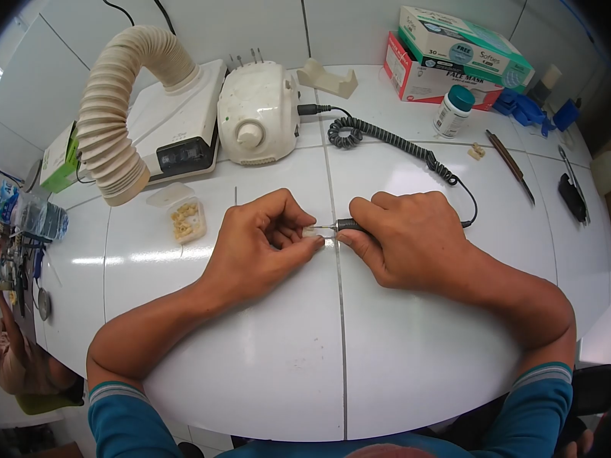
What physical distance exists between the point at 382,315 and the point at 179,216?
29.4 cm

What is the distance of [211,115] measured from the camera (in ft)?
0.91

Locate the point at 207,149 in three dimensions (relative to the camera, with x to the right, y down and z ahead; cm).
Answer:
(-12.6, -10.5, 27.5)

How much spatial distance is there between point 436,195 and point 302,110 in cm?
20.7

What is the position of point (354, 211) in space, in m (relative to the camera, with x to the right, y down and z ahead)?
(0.050, -0.018, 0.240)

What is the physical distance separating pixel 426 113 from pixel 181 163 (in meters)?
0.38

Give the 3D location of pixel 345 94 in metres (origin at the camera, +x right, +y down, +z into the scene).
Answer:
(0.065, -0.214, 0.325)

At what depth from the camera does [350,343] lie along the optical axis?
24.3cm

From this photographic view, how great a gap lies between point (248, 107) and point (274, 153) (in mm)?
70

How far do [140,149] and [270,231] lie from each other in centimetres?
23.4

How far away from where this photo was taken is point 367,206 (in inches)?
9.00

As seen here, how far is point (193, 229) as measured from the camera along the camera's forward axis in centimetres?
29.2

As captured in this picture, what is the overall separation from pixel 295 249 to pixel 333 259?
0.06 metres

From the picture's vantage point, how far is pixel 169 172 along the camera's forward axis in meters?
0.28

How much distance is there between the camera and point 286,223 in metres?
0.26

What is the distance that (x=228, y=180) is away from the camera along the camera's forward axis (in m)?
0.32

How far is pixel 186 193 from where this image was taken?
284mm

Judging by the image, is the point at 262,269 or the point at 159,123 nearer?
the point at 262,269

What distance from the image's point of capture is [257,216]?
0.700 ft
